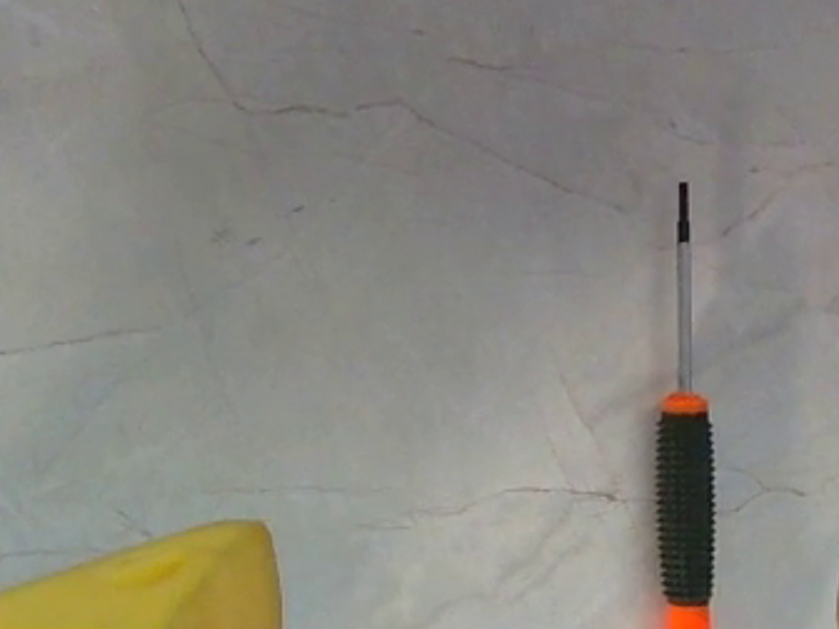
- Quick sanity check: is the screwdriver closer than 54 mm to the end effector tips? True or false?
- false
